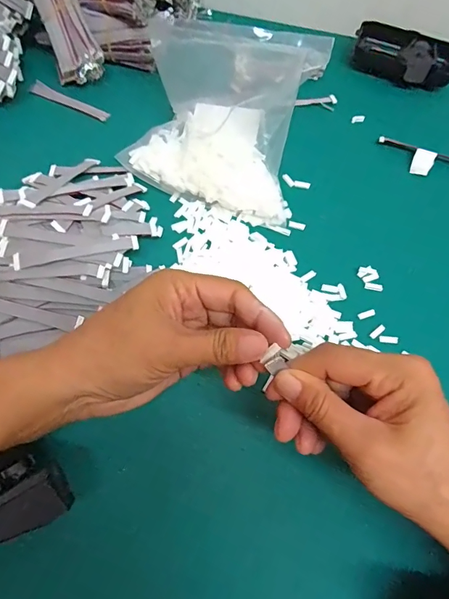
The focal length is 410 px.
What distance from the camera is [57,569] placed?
25.0cm

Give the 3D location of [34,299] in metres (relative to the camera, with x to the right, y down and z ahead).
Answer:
(-0.139, 0.000, 0.299)

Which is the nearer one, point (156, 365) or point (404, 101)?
point (156, 365)

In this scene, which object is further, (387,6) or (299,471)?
(387,6)

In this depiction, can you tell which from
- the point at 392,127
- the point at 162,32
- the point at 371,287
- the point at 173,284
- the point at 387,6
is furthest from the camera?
the point at 387,6

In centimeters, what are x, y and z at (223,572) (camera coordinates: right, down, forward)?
(-0.1, 18.5, 26.8)

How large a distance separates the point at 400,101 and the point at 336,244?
195mm

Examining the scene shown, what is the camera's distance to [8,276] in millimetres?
298

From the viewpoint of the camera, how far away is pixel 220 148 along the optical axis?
0.374 metres

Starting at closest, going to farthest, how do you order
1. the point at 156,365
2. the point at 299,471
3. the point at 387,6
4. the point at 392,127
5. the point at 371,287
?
the point at 156,365, the point at 299,471, the point at 371,287, the point at 392,127, the point at 387,6

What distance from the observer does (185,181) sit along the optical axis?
0.359m

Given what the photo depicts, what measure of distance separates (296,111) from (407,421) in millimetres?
335

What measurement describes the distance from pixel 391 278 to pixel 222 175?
166mm

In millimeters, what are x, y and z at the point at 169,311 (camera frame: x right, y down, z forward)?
(-31, 7, 227)

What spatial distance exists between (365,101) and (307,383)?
34.8cm

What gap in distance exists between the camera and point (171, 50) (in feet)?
1.286

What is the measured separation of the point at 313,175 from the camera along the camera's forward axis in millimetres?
389

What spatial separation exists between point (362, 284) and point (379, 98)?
225 millimetres

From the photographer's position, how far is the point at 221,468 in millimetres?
289

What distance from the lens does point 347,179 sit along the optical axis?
1.287 feet

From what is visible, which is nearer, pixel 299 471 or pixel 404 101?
pixel 299 471

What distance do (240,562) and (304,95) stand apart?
1.396ft

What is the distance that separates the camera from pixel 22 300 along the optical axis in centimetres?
29.8
